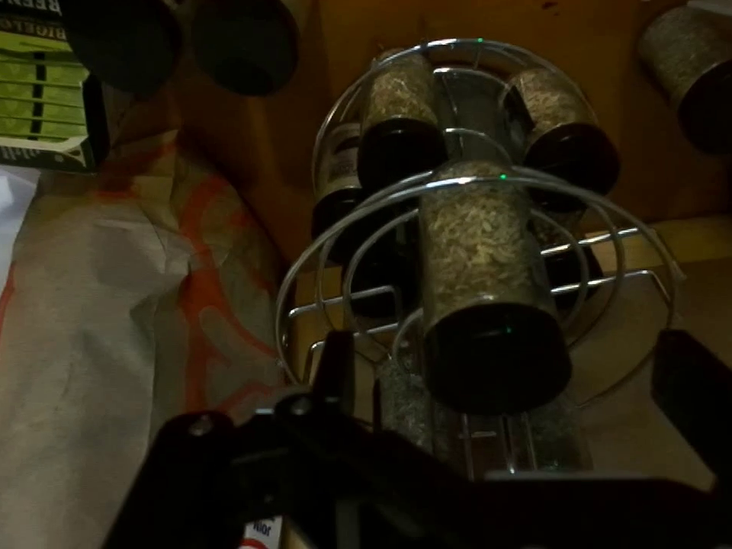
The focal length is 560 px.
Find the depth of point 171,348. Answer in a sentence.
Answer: Along the camera's viewing axis, point 171,348 is 11.0 in out.
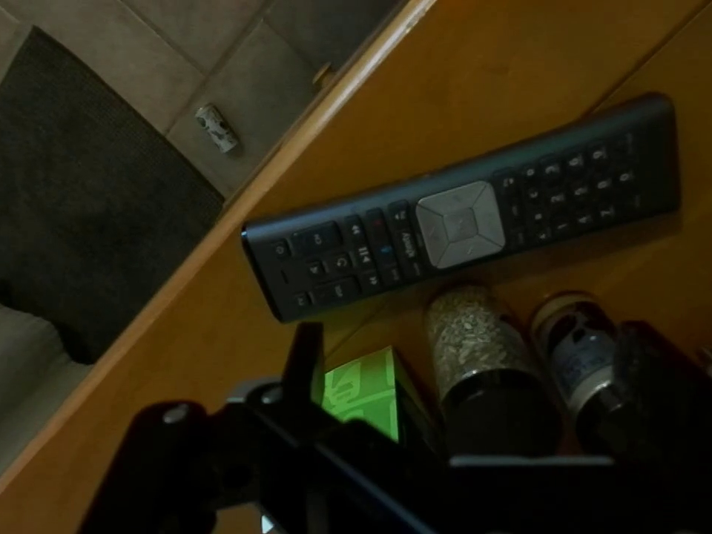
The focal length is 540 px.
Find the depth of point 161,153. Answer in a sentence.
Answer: Along the camera's viewing axis, point 161,153 is 47.1 in out.
